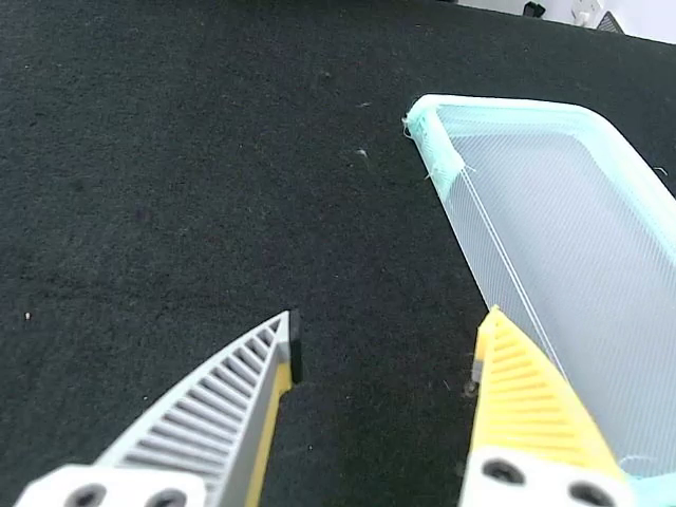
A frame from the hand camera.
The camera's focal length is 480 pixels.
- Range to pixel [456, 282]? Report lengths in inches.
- 9.7 inches.
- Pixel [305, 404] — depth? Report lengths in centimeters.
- 19.9 centimeters.
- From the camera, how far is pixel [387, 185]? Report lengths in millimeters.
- 290 millimeters.
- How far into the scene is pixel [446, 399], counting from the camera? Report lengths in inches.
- 8.1 inches.
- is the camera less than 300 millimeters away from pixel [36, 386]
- Yes.
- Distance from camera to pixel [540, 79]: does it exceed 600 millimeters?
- No.
